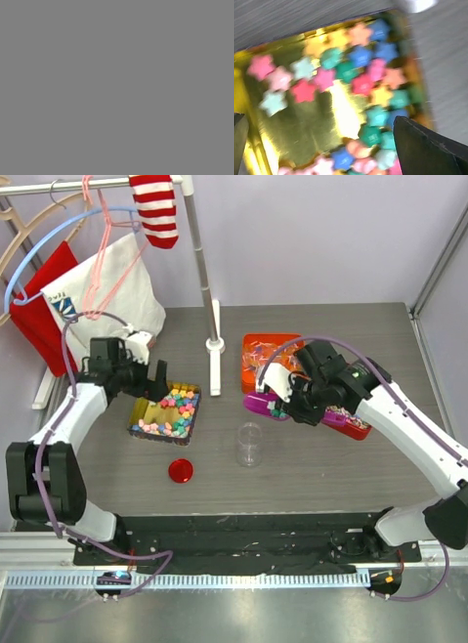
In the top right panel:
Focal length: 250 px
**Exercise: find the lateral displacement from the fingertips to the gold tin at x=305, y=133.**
left 1.6 cm

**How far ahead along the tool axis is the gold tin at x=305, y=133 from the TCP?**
4.7 cm

